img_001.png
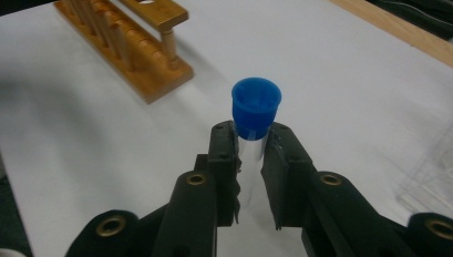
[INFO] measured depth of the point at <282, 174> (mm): 76
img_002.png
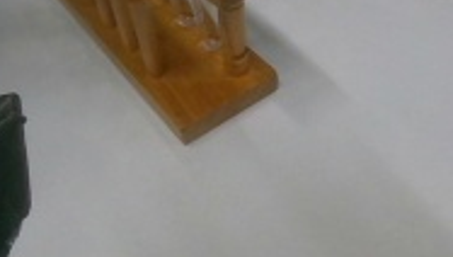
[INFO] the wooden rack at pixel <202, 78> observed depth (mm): 306
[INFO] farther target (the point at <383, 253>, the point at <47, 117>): point at <47, 117>
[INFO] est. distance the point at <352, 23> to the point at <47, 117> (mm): 205
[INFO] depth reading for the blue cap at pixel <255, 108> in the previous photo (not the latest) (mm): 68
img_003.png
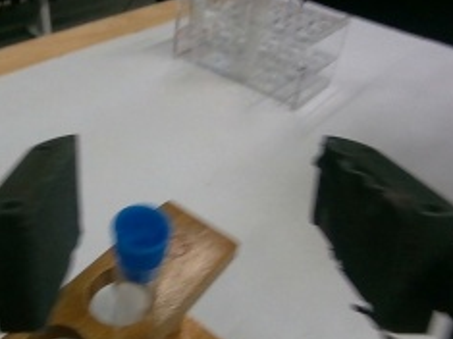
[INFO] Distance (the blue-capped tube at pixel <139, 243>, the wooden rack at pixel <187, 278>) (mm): 40
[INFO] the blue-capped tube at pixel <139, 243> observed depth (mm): 112
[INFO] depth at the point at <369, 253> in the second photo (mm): 246
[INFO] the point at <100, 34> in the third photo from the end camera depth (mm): 287
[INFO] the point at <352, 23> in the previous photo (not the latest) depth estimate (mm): 350
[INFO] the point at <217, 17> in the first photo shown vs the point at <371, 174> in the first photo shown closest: point at <371, 174> in the first photo shown
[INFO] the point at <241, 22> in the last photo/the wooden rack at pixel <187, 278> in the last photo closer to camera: wooden rack at pixel <187, 278> in the last photo
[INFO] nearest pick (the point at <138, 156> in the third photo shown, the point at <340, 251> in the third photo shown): point at <340, 251> in the third photo shown
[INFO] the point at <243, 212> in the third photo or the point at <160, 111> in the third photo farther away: point at <160, 111> in the third photo
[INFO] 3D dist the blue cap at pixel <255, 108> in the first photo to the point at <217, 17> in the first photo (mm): 349
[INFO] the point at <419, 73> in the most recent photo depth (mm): 510
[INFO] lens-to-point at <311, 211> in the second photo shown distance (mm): 262
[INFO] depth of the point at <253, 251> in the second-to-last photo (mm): 251
